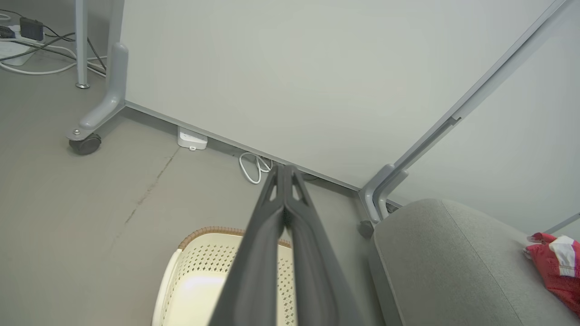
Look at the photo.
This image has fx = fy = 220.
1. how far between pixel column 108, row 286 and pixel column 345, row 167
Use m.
around 0.749 m
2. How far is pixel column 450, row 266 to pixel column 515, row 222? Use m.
around 1.046 m
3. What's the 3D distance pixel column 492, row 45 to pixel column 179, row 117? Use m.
around 0.942 m
